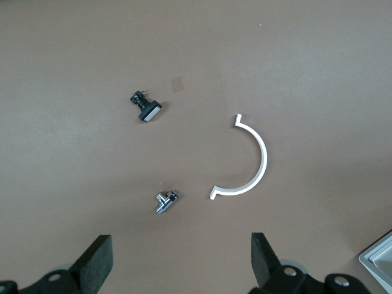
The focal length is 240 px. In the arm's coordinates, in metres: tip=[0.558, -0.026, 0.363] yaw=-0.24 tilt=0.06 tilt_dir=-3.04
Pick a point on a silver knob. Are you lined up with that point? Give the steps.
Silver knob: pixel (166, 201)
Spot straight below the gripper: (202, 159)
Gap right in the picture: about -0.080 m
Gap up in the picture: about -0.089 m
Picture right, in the arm's axes = (cos(yaw), sin(yaw)) = (cos(-0.24), sin(-0.24)) = (0.971, -0.238)
Picture up, in the arm's axes = (-sin(yaw), cos(yaw)) = (0.238, 0.971)
Move = gap right * picture right + gap up * picture up = -0.080 * (0.971, -0.238) + (-0.089) * (0.238, 0.971) = (-0.099, -0.067) m
New position = tip + move = (0.558, -0.026) + (-0.099, -0.067) = (0.459, -0.093) m
Length of the move = sqrt((-0.099)^2 + (-0.067)^2) = 0.120 m
Lined up (within 0.02 m)? 0.120 >= 0.02, so no
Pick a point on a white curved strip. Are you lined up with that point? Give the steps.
White curved strip: pixel (264, 159)
Spot straight below the gripper: (202, 159)
Gap right in the picture: about 0.132 m
Gap up in the picture: about 0.002 m
Picture right, in the arm's axes = (cos(yaw), sin(yaw)) = (cos(-0.24), sin(-0.24)) = (0.971, -0.238)
Picture up, in the arm's axes = (-sin(yaw), cos(yaw)) = (0.238, 0.971)
Move = gap right * picture right + gap up * picture up = 0.132 * (0.971, -0.238) + 0.002 * (0.238, 0.971) = (0.129, -0.029) m
New position = tip + move = (0.558, -0.026) + (0.129, -0.029) = (0.687, -0.055) m
Length of the move = sqrt(0.129^2 + (-0.029)^2) = 0.132 m
Lined up (within 0.02 m)? 0.132 >= 0.02, so no
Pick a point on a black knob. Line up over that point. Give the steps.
Black knob: pixel (145, 107)
Spot straight below the gripper: (202, 159)
Gap right in the picture: about -0.117 m
Gap up in the picture: about 0.116 m
Picture right, in the arm's axes = (cos(yaw), sin(yaw)) = (cos(-0.24), sin(-0.24)) = (0.971, -0.238)
Picture up, in the arm's axes = (-sin(yaw), cos(yaw)) = (0.238, 0.971)
Move = gap right * picture right + gap up * picture up = -0.117 * (0.971, -0.238) + 0.116 * (0.238, 0.971) = (-0.086, 0.140) m
New position = tip + move = (0.558, -0.026) + (-0.086, 0.140) = (0.472, 0.114) m
Length of the move = sqrt((-0.086)^2 + 0.140^2) = 0.164 m
Lined up before the move (within 0.02 m)? 0.164 >= 0.02, so no
